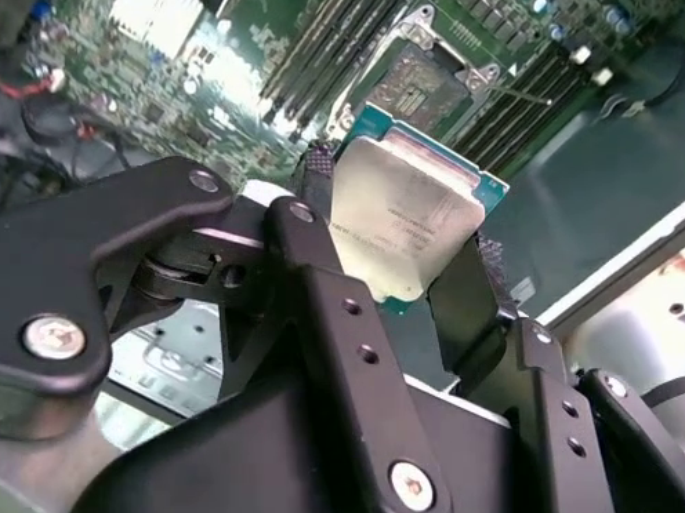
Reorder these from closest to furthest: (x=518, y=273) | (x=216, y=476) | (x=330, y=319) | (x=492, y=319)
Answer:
1. (x=216, y=476)
2. (x=330, y=319)
3. (x=492, y=319)
4. (x=518, y=273)

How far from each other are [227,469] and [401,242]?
96mm

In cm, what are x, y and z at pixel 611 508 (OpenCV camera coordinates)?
(3.8, 3.6, 7.6)

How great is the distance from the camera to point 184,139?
0.38 m

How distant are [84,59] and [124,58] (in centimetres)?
2.7

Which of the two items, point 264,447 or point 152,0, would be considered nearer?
point 264,447

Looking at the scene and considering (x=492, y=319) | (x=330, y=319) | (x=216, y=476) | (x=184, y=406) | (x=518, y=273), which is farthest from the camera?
(x=184, y=406)

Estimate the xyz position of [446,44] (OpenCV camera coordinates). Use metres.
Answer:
(0.064, -0.130, 0.336)

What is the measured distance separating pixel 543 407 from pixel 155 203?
0.07 metres

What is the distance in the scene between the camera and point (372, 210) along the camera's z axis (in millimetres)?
144

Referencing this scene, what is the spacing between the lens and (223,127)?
37.7cm

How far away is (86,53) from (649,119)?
344mm

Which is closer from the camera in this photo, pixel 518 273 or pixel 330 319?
pixel 330 319

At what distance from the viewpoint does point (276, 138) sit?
379 millimetres

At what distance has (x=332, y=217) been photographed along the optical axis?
0.15m

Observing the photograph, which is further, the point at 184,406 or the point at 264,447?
the point at 184,406

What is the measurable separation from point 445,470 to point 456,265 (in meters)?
0.08

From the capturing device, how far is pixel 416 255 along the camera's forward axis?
152 millimetres

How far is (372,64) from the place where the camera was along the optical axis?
347 millimetres

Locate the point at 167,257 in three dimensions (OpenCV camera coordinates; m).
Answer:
(-0.032, 0.000, 0.100)

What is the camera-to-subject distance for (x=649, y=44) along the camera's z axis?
330 mm

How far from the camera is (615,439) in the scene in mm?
102

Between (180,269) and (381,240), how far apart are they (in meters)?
0.06
